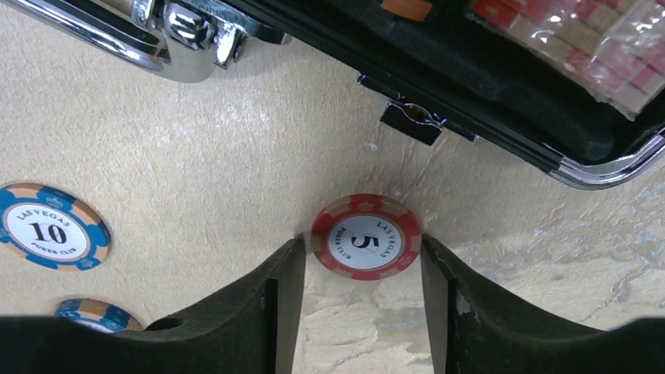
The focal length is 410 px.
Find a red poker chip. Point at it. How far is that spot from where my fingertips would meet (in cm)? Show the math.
Where the fingertips would meet: pixel (362, 246), depth ≈ 15.0 cm
Red poker chip: pixel (366, 226), depth ≈ 14.1 cm
Ahead = object depth - fingertip depth = 14.1 - 15.0 = -0.9 cm
Right of the fingertips ≈ 0.1 cm
Down from the fingertips ≈ -0.8 cm
Total distance = sqrt(ahead^2 + right^2 + down^2) = sqrt((-0.9)^2 + 0.1^2 + (-0.8)^2) = 1.2 cm
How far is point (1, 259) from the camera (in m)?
0.157
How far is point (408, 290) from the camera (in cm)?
16.7
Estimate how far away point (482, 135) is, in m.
0.083
